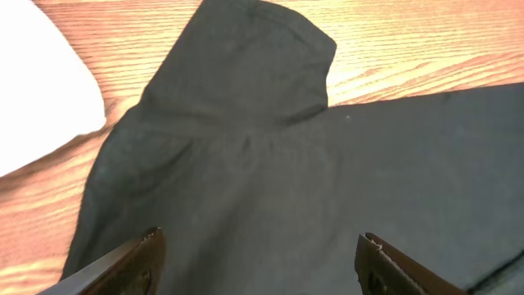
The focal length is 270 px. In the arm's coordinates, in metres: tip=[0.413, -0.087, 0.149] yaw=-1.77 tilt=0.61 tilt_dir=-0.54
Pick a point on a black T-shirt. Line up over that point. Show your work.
Black T-shirt: at (264, 173)
Where the gripper would land: (222, 203)
Gap right in the image ≈ 0.039 m
Gap up in the image ≈ 0.028 m
Image right, in the arm's axes = (cos(yaw), sin(yaw)) = (cos(-1.77), sin(-1.77)) = (-0.198, -0.980)
Image up, in the arm's axes = (-sin(yaw), cos(yaw)) = (0.980, -0.198)
Move = gap right × image right + gap up × image up = 0.039 × (-0.198, -0.980) + 0.028 × (0.980, -0.198) = (0.020, -0.044) m
New position = tip + move = (0.413, -0.087) + (0.020, -0.044) = (0.433, -0.131) m
Distance to move = √(0.020² + (-0.044)²) = 0.048 m
Lined up before the move (within 0.02 m)? 0.048 ≥ 0.02, so no
